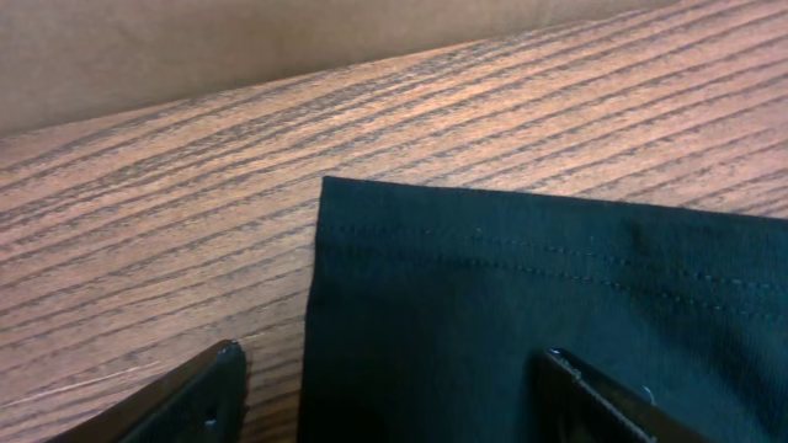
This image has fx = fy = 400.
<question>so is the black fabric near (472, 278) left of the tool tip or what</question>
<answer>nope</answer>
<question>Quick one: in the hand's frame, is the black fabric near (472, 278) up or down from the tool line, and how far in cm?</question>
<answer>1.1 cm up</answer>
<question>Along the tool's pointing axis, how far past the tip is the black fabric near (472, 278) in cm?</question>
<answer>2.0 cm</answer>
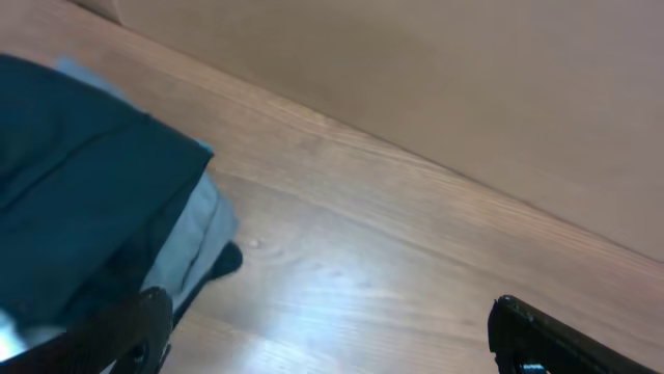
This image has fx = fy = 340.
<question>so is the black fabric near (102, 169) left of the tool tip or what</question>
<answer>yep</answer>
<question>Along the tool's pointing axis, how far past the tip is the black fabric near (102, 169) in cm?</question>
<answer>24.5 cm</answer>
